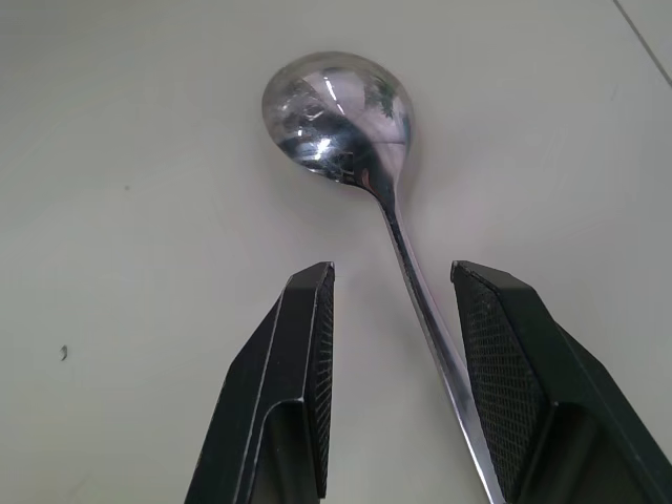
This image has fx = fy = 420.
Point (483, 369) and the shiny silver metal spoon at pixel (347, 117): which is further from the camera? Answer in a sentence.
That's the shiny silver metal spoon at pixel (347, 117).
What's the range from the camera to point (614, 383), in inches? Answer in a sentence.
It's 2.4 inches away.
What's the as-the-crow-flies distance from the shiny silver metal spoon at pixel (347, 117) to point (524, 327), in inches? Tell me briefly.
About 3.2 inches, straight-line.
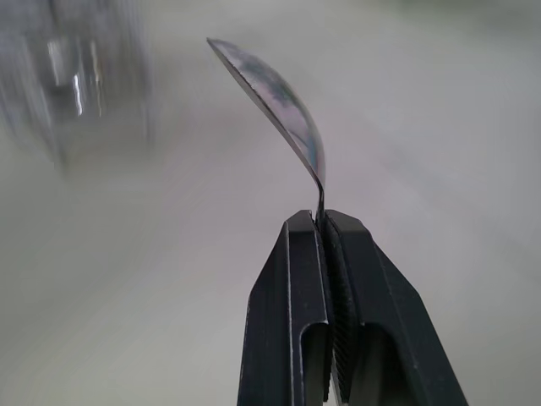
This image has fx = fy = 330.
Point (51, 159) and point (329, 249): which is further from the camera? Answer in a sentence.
That's point (51, 159).
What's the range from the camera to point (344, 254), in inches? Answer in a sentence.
It's 2.7 inches away.
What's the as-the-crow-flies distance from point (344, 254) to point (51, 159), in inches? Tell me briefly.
About 8.1 inches, straight-line.
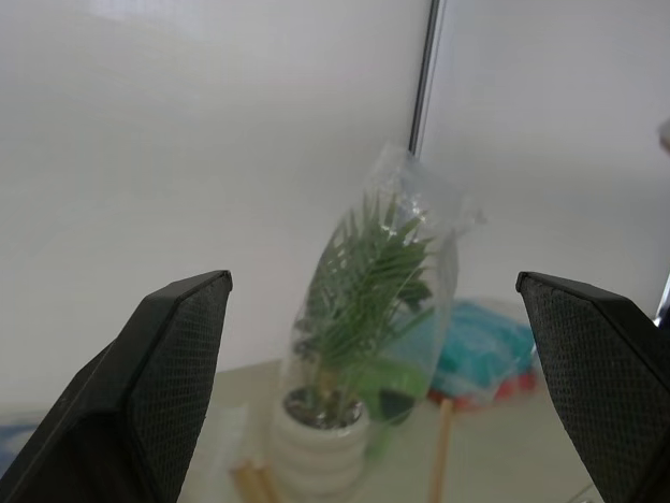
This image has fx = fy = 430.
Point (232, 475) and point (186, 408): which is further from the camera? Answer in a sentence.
That's point (232, 475).
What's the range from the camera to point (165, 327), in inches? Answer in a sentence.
It's 2.7 inches away.
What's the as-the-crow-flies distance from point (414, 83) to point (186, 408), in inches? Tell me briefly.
About 32.9 inches, straight-line.
